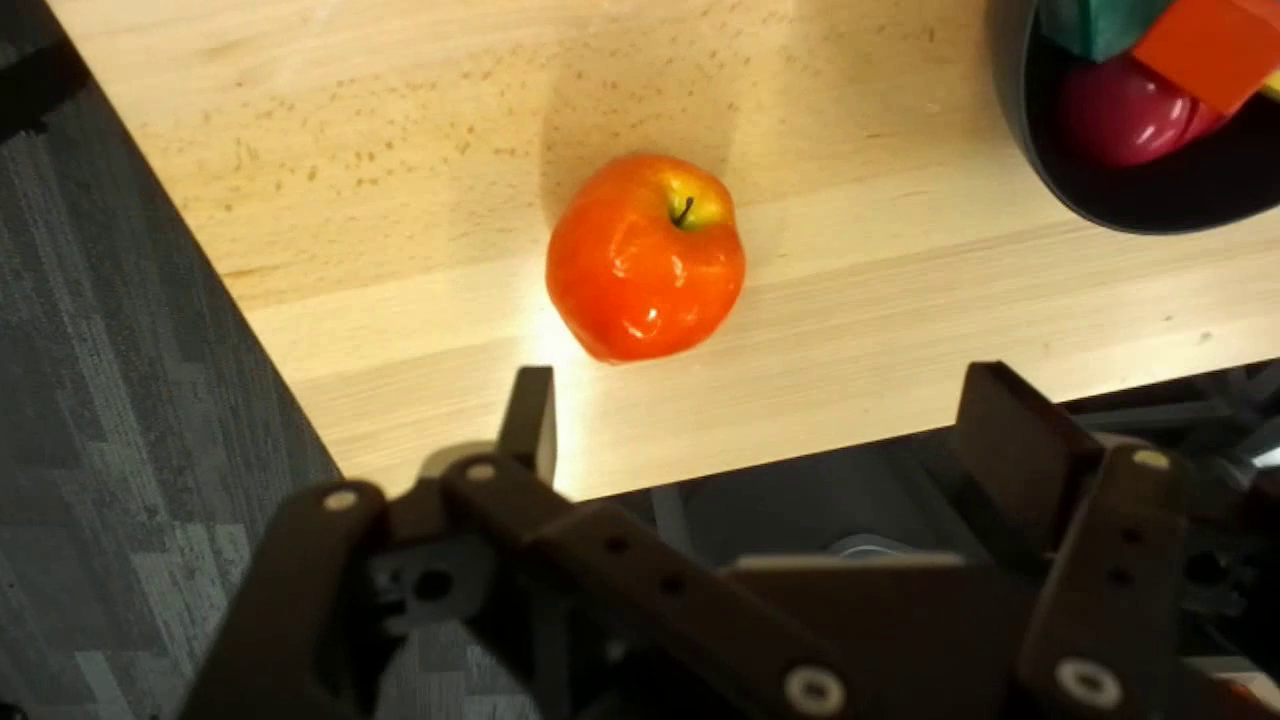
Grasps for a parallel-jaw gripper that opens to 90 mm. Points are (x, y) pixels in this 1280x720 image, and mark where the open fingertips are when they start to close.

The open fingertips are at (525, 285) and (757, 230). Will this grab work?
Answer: Yes

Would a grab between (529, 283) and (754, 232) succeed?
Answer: Yes

